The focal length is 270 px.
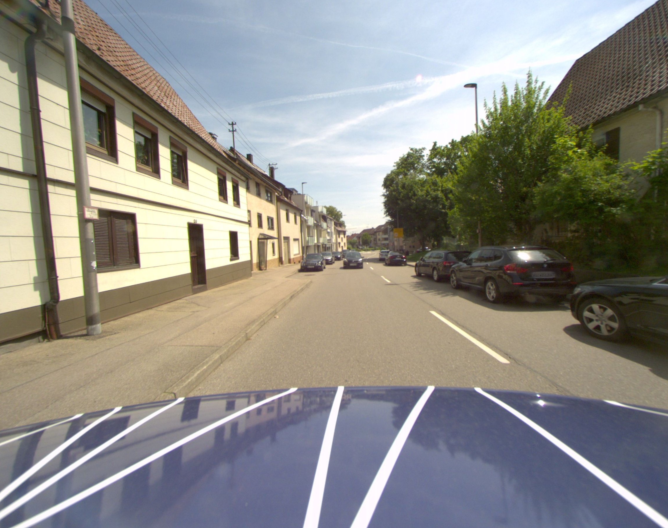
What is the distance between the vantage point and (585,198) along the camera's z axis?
736 centimetres

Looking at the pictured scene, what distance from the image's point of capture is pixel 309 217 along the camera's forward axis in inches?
1402

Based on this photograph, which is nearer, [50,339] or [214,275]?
[50,339]

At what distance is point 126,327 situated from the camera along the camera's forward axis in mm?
5640

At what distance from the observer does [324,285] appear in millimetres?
13206

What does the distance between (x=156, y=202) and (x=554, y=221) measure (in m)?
11.6

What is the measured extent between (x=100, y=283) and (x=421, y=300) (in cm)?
820

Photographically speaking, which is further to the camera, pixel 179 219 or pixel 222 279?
pixel 222 279

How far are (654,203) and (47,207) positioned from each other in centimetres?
1449

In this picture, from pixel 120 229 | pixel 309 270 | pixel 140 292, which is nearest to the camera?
pixel 120 229

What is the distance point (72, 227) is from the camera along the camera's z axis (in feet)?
15.7

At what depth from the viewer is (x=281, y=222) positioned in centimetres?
2551

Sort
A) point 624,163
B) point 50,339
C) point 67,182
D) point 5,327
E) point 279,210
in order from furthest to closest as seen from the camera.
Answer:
point 279,210 > point 624,163 > point 67,182 > point 50,339 > point 5,327

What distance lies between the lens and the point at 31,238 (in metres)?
4.15

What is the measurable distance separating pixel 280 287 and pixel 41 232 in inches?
311

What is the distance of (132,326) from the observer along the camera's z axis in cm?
569

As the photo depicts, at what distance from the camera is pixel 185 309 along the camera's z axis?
7.29 meters

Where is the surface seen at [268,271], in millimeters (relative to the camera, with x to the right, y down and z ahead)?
(-4865, 513, 20114)

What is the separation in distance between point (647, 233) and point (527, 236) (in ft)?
15.9

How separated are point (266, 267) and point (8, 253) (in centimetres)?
1723

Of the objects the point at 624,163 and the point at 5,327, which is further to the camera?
the point at 624,163

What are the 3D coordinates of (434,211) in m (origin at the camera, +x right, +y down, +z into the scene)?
(11.62, -6.06, 30.17)

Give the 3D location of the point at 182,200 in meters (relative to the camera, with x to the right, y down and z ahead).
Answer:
(-4.62, -1.96, 8.20)
